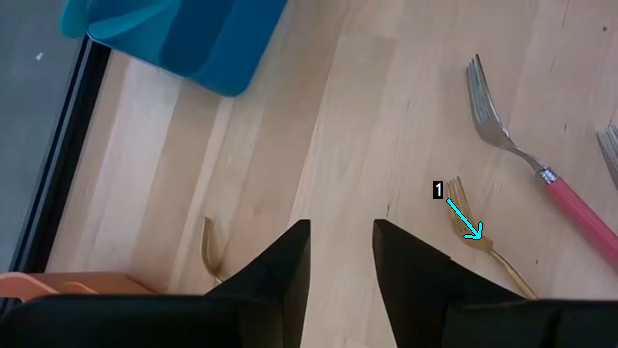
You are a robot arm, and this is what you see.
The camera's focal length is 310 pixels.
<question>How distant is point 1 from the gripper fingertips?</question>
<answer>5.8 inches</answer>
